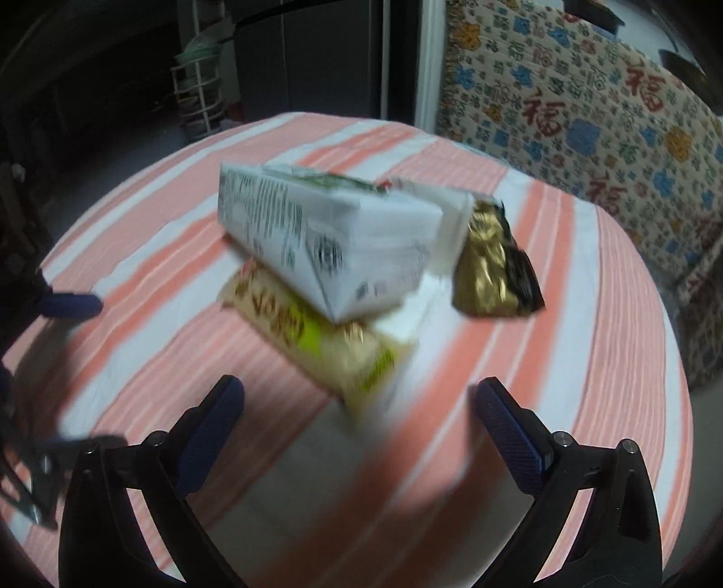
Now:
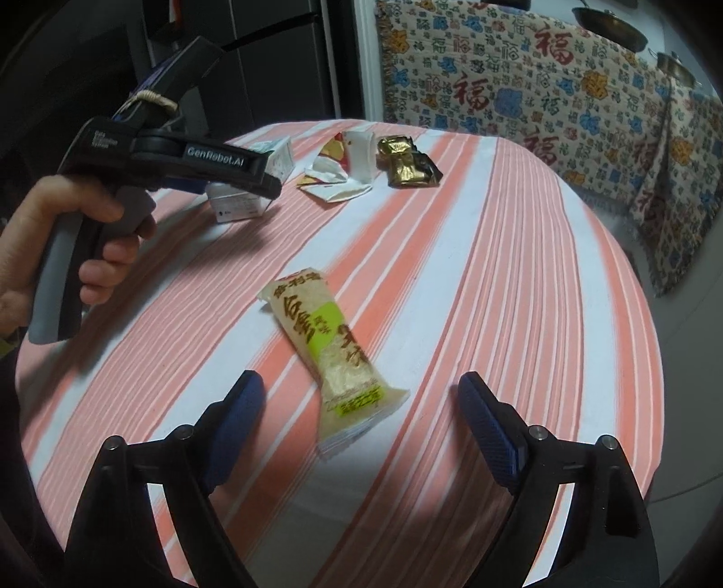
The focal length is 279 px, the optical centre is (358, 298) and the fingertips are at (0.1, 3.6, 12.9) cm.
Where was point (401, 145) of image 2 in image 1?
[488, 222]
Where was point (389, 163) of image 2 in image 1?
[460, 255]
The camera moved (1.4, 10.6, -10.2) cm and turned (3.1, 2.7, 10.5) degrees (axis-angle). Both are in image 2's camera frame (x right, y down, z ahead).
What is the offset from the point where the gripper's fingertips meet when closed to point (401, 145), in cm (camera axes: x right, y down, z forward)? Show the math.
Same point in image 1: (488, 222)
Lens distortion: too large to triangulate
Estimated depth ≈ 24.6 cm
Right of the camera ≈ 4.3 cm
Down from the camera ≈ -15.2 cm
Offset = (right, down, depth) - fingertips = (4.3, -15.2, 24.6) - (0.1, 3.6, 12.9) = (4.2, -18.8, 11.7) cm
Between the fingers? no
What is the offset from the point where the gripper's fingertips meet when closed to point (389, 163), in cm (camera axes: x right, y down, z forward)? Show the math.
Same point in image 1: (460, 255)
Lens distortion: too large to triangulate
Estimated depth ≈ 24.6 cm
Right of the camera ≈ 3.0 cm
Down from the camera ≈ -13.0 cm
Offset = (right, down, depth) - fingertips = (3.0, -13.0, 24.6) - (0.1, 3.6, 12.9) = (2.9, -16.6, 11.7) cm
Between the fingers? no
